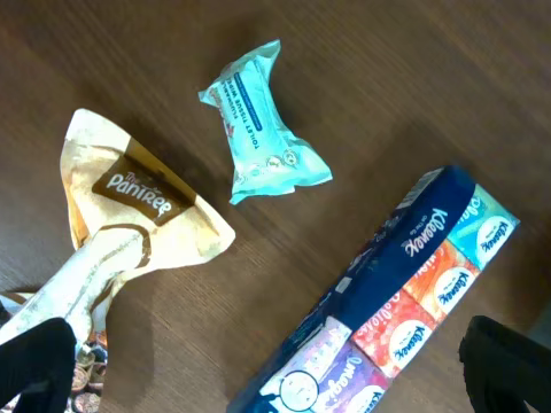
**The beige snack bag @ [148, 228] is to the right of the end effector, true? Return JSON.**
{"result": false}

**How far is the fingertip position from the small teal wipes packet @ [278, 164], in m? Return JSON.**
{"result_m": 0.198}

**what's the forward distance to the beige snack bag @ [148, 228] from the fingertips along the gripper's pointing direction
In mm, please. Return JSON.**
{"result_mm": 165}

